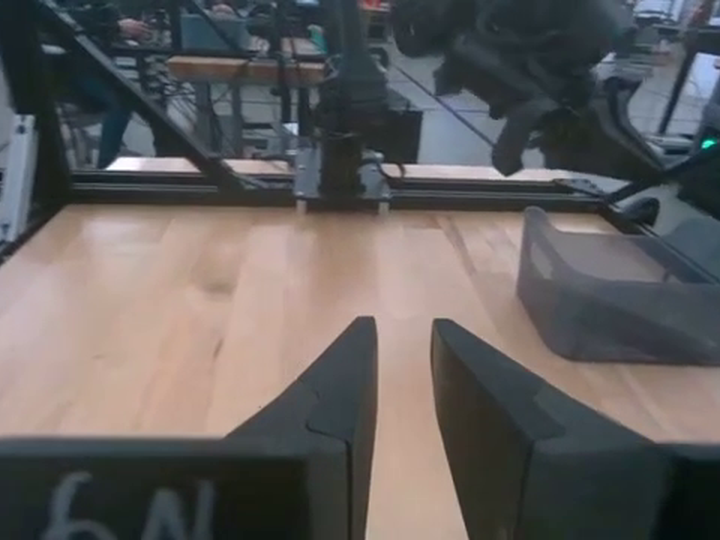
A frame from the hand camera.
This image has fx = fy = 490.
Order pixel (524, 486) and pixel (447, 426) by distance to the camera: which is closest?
Pixel (524, 486)
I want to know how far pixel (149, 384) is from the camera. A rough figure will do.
35cm
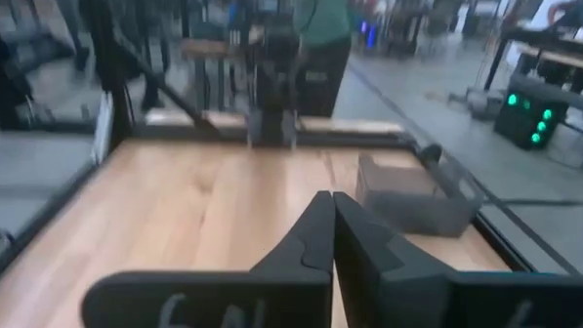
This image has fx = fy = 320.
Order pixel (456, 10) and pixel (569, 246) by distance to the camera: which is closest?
Pixel (569, 246)
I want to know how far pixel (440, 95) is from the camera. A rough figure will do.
440cm
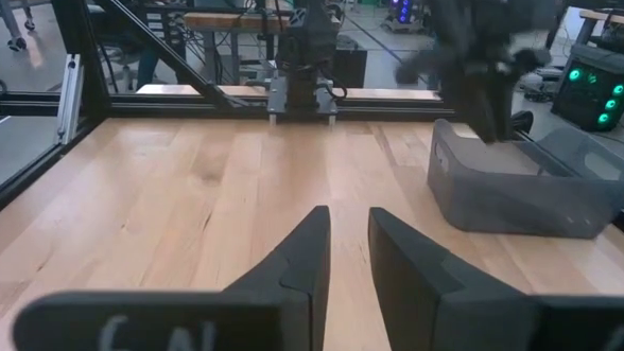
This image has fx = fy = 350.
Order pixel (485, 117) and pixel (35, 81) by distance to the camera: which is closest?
Pixel (485, 117)
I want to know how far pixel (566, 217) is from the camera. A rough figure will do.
37cm
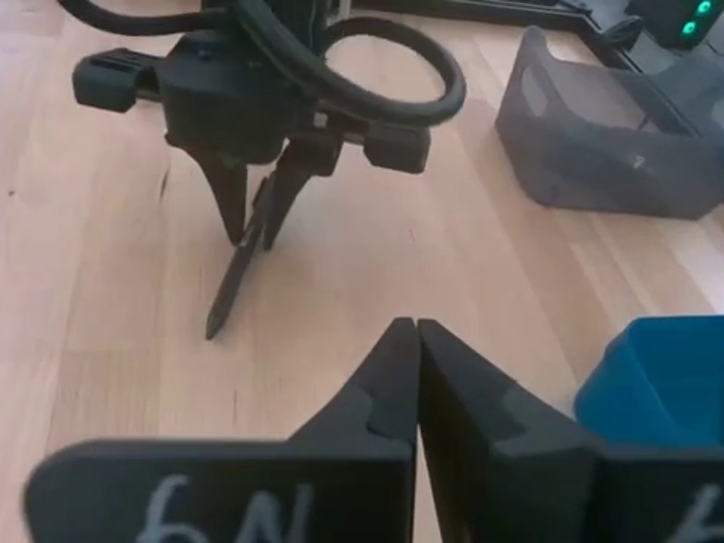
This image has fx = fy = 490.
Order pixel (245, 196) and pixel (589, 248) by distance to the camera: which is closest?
Pixel (245, 196)
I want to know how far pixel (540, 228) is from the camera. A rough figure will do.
37cm
